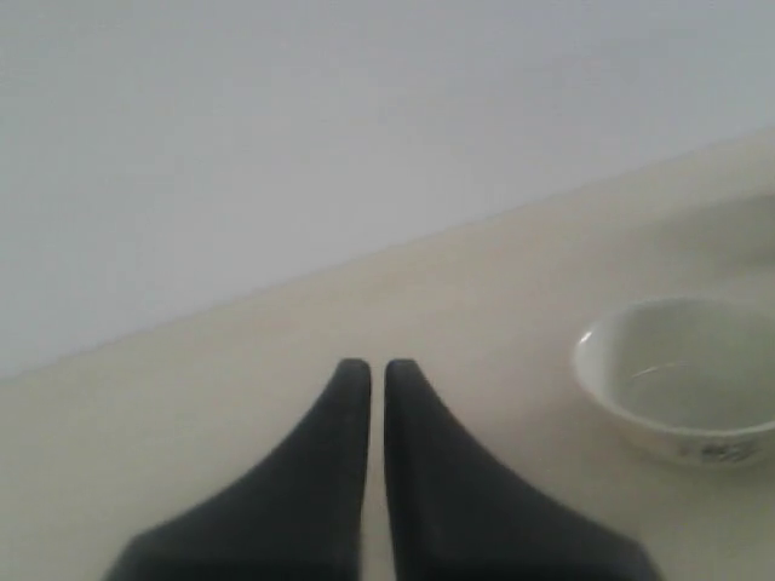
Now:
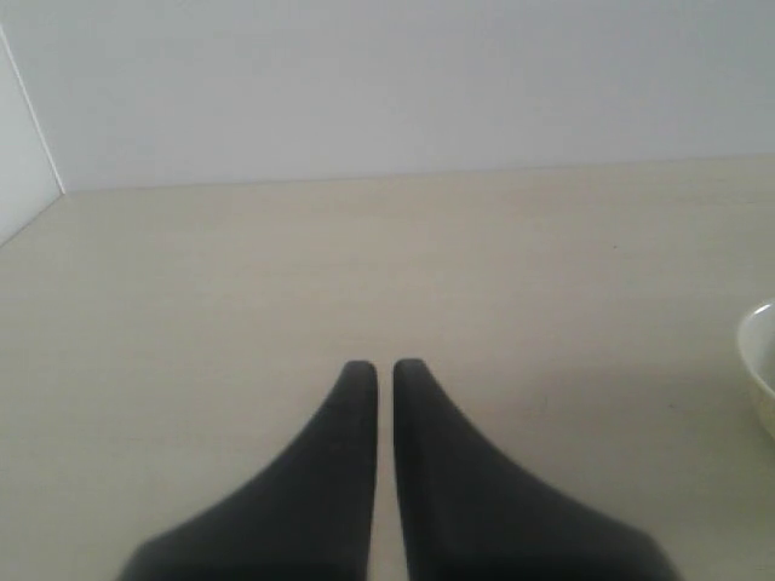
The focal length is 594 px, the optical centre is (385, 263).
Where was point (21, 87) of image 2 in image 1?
out of view
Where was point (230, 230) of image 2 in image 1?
[117, 406]
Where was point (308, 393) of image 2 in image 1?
hidden
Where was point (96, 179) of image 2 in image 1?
out of view
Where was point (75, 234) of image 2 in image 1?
out of view
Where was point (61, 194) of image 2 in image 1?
out of view
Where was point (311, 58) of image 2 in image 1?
[150, 216]
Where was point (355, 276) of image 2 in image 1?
[251, 409]
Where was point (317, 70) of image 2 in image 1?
[160, 224]
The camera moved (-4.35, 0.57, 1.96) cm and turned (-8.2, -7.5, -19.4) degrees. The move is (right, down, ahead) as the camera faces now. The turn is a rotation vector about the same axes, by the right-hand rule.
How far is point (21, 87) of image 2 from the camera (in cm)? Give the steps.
In image 1: out of view, so can't triangulate
Depth ≈ 63.6 cm
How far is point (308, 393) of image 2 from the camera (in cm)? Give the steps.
In image 1: hidden, so can't triangulate
Depth ≈ 38.8 cm
